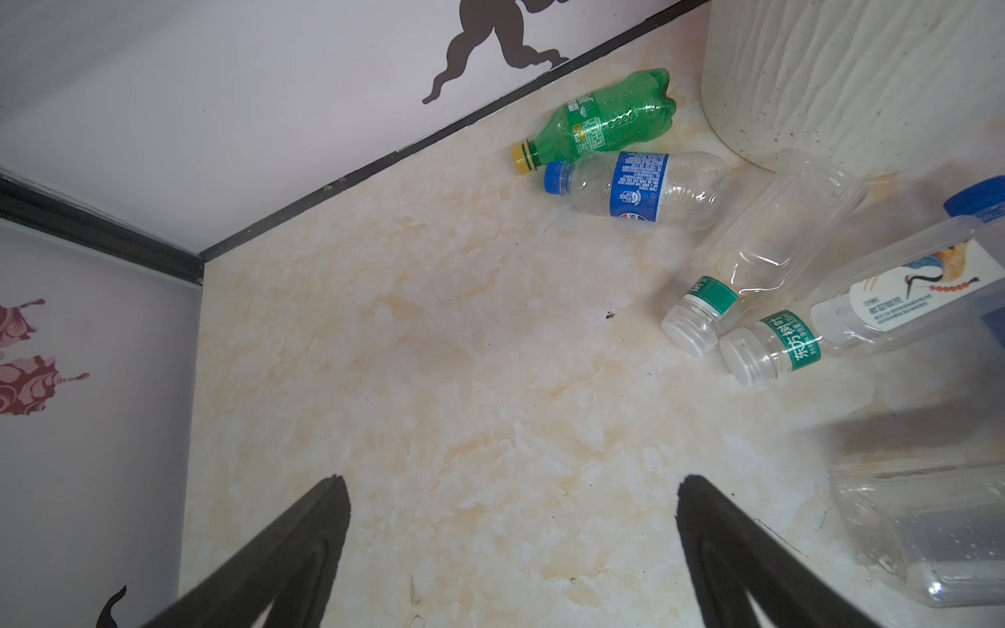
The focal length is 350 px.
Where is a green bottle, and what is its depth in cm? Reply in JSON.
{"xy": [623, 114], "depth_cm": 33.6}
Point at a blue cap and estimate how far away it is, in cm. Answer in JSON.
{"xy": [556, 171], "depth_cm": 34.7}
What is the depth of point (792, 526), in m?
0.251
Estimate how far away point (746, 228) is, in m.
0.270
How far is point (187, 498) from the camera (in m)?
0.416
